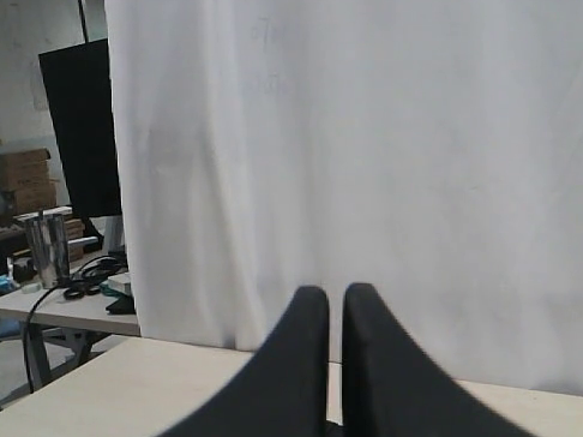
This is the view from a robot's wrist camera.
Query: From this vantage point, how far off is the point at (527,342)? Report lengths in m. Number only.
Result: 0.72
Query: From this vantage point, how far off is the point at (397,411)? Report lengths in m. Number only.
Result: 0.07
Query: From this vantage point, how far off is the point at (397,309)? Report lengths in m. Number only.
Result: 0.80
Query: From this vantage point, how far off is the point at (118,207)? Report lengths in m. Number only.
Result: 1.36
Query: From this vantage point, how far off is the point at (4,270)? Report lengths in m. Number only.
Result: 4.08
Query: From this vantage point, how far off is the point at (10,226)? Report lengths in m. Number only.
Result: 4.27
Query: What's the range from the camera to the point at (29,64)? Report lengths in m. Number only.
Result: 4.44
Query: Distance of the point at (527,342) relative to the point at (4,270)? Report lengths in m. Number only.
Result: 4.02
